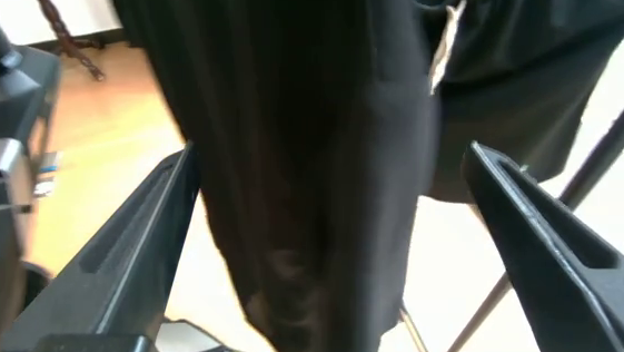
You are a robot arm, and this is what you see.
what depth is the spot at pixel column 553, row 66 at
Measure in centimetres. 44.6 cm
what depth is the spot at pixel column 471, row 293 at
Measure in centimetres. 113.7 cm
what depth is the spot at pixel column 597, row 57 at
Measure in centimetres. 43.1 cm
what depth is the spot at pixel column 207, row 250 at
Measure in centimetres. 121.1 cm
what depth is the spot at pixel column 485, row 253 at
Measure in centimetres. 122.6 cm
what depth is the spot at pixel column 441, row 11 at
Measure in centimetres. 42.3 cm
